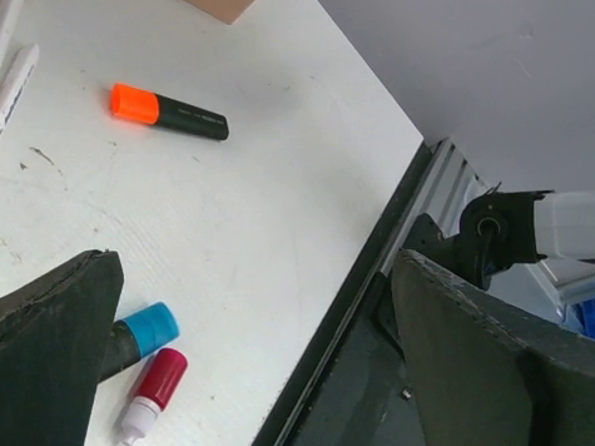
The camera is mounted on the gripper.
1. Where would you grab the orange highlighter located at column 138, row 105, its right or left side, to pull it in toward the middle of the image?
Right.
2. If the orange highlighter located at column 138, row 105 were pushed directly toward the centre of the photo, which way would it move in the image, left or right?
Right.
